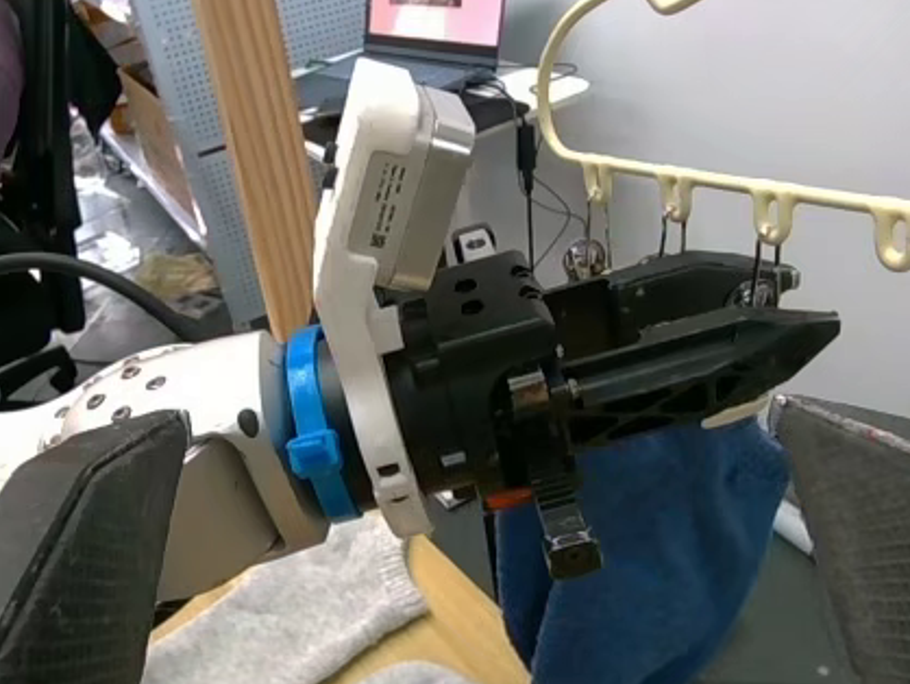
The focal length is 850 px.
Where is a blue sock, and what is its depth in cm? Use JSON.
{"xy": [682, 499], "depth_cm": 31.0}
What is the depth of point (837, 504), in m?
0.093
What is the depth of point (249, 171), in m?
0.528
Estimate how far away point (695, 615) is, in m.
0.336
